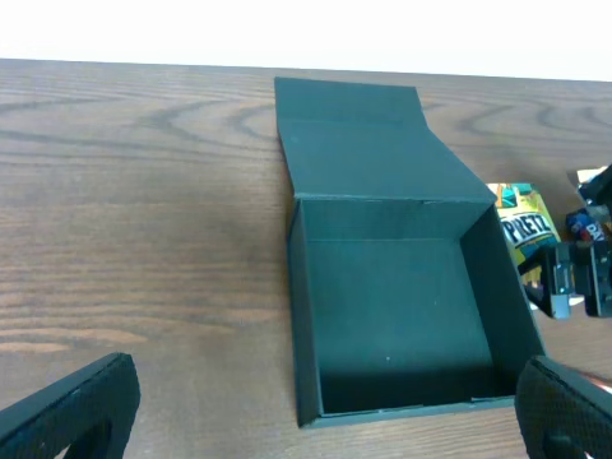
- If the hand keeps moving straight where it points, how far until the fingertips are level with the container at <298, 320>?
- 0.22 meters
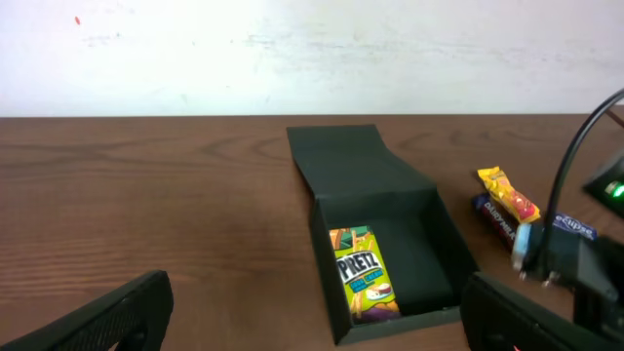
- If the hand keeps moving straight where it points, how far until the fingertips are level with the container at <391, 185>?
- 0.37 meters
